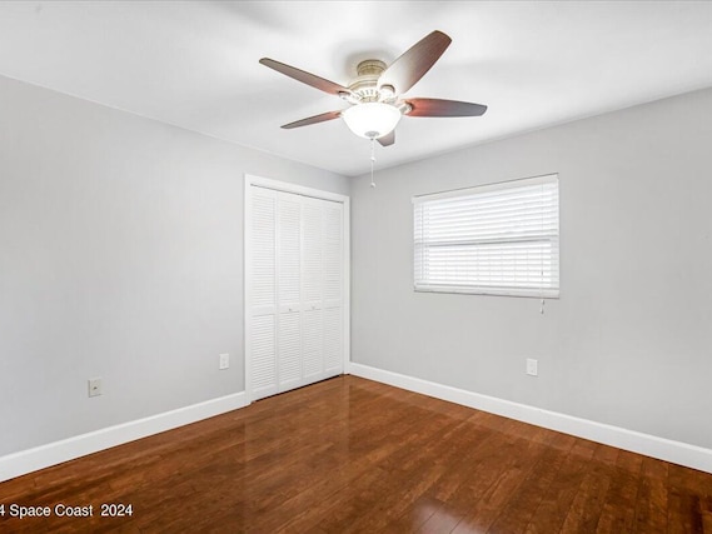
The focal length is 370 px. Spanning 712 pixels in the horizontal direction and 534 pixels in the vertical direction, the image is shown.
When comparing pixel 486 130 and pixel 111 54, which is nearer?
pixel 111 54

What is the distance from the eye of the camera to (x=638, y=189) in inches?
96.5

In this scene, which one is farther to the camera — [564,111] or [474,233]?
[474,233]

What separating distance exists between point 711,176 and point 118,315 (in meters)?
3.94

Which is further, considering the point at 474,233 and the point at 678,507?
the point at 474,233

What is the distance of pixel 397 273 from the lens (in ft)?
12.8

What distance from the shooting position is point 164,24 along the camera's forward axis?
1.69 meters

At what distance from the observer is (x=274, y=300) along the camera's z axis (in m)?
3.60

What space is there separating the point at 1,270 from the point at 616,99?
3.92m

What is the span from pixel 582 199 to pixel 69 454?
3894 millimetres

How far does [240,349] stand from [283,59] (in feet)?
7.82

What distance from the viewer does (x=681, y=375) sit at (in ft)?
7.56

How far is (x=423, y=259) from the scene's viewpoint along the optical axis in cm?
368

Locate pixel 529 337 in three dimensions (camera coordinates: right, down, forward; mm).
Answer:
(1402, 565, 2939)

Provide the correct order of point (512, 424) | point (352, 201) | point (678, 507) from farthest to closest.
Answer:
point (352, 201), point (512, 424), point (678, 507)

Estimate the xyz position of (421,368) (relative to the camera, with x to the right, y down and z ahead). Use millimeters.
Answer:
(652, 1014, 3658)

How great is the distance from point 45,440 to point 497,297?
11.0 feet

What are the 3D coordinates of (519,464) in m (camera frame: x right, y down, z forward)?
(1.04, 1.25, 2.31)

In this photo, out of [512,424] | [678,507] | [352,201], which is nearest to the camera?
[678,507]

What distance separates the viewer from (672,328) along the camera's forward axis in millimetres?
2326

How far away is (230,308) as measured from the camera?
3.24 meters

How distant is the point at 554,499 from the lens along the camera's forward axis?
196 cm

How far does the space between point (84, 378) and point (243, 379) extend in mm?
1211
